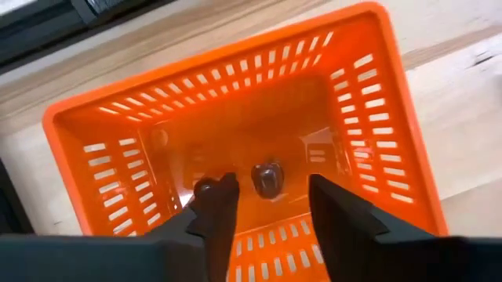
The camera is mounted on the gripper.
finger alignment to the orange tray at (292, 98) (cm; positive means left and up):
-1.4, 2.7
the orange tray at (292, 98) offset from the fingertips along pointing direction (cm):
6.2
